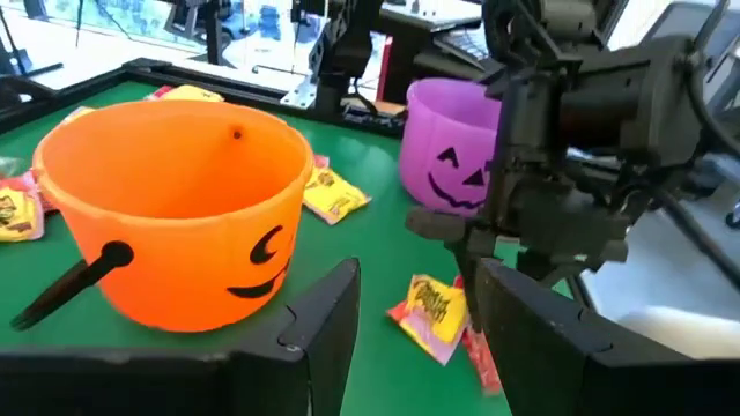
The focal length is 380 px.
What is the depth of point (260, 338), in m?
0.062
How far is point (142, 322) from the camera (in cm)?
27.1
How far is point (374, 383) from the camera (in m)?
0.291
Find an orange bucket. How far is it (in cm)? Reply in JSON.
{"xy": [174, 177], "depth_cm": 34.7}
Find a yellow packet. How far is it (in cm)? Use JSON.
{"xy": [332, 198], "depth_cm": 46.8}
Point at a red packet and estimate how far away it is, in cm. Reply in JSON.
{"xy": [474, 339], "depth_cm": 33.4}
